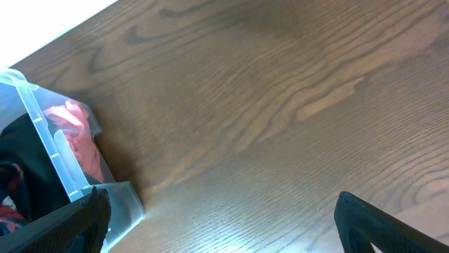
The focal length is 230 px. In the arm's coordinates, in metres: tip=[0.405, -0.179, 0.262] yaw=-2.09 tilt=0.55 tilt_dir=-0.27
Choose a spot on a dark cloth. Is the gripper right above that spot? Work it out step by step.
Dark cloth: at (19, 144)
Spot straight below the gripper: (249, 165)
Error right in the picture ≈ -0.320 m
Error up in the picture ≈ 0.030 m
Picture right, in the arm's axes = (cos(yaw), sin(yaw)) = (cos(-2.09), sin(-2.09)) = (-0.496, -0.868)
Picture up, in the arm's axes = (-sin(yaw), cos(yaw)) = (0.868, -0.496)
Move = error right × picture right + error up × picture up = -0.320 × (-0.496, -0.868) + 0.030 × (0.868, -0.496) = (0.185, 0.263) m
New position = tip + move = (0.405, -0.179) + (0.185, 0.263) = (0.590, 0.084) m
Length of the move = √(0.185² + 0.263²) = 0.322 m
Lined up (within 0.02 m)? 0.322 ≥ 0.02, so no
